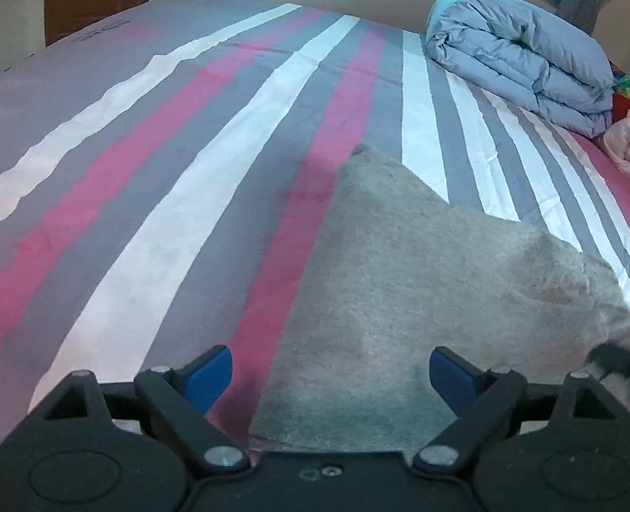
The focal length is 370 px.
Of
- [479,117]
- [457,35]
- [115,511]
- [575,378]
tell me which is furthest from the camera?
[457,35]

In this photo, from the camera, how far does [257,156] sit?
13.72 inches

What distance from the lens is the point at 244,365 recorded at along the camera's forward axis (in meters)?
0.20

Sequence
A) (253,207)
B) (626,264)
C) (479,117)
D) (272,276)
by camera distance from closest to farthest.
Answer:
1. (272,276)
2. (253,207)
3. (626,264)
4. (479,117)

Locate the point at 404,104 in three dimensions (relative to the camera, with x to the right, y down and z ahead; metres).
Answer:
(0.139, -0.241, 0.527)

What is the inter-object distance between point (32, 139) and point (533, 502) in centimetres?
48.3

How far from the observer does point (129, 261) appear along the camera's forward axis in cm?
23.4

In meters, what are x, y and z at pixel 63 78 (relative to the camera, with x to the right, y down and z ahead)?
(-0.400, -0.281, 0.416)

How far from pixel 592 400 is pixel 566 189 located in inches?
21.90

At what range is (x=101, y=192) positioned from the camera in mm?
273

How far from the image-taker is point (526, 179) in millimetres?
461

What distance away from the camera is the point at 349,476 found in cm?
5.4

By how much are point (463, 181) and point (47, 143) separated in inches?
19.19

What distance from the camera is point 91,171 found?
0.29 metres

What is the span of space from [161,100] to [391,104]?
33.6 centimetres

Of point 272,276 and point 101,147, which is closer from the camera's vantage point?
point 272,276

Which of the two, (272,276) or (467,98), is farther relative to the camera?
(467,98)

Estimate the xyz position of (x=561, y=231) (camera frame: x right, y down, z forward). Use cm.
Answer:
(32.2, -3.5, 39.3)

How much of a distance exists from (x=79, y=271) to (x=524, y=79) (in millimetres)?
969

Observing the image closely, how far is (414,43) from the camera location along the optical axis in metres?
0.89

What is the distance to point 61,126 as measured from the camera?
332 mm

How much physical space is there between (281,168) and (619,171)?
3.022 feet
